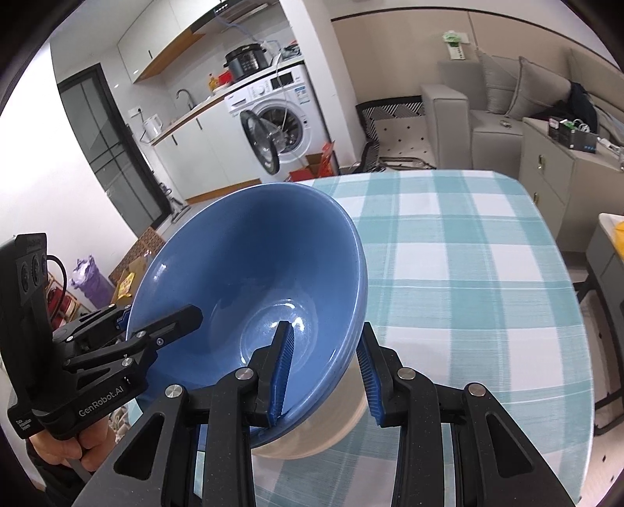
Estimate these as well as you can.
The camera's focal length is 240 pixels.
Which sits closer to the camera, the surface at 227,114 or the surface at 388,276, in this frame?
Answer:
The surface at 388,276.
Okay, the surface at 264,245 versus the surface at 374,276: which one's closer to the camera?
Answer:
The surface at 264,245.
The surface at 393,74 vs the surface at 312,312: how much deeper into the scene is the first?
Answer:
113.0 centimeters.
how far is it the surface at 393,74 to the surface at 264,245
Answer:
192.0 centimeters.
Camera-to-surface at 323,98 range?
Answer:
117.8 centimeters.
